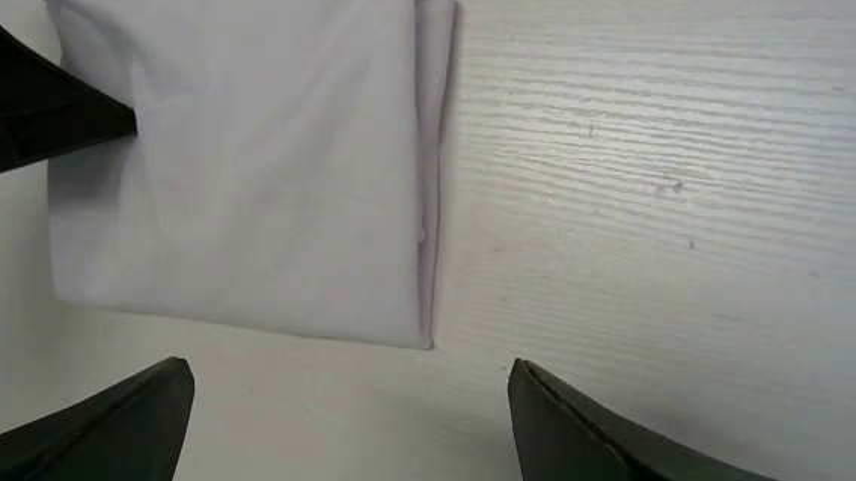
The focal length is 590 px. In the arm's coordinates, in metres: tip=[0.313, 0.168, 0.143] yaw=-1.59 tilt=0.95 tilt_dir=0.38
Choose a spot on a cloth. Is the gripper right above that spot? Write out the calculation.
Cloth: at (278, 65)
Spot straight below the gripper: (498, 336)
Gap right in the image ≈ -0.109 m
Gap up in the image ≈ 0.131 m
Image right, in the arm's axes = (cos(yaw), sin(yaw)) = (cos(-1.59), sin(-1.59)) = (-0.019, -1.000)
Image up, in the arm's axes = (-sin(yaw), cos(yaw)) = (1.000, -0.019)
Move = gap right × image right + gap up × image up = -0.109 × (-0.019, -1.000) + 0.131 × (1.000, -0.019) = (0.133, 0.107) m
Goal = tip + move = (0.313, 0.168) + (0.133, 0.107) = (0.446, 0.275) m
Distance to move = √(0.133² + 0.107²) = 0.171 m
Lined up (within 0.02 m)? 0.171 ≥ 0.02, so no
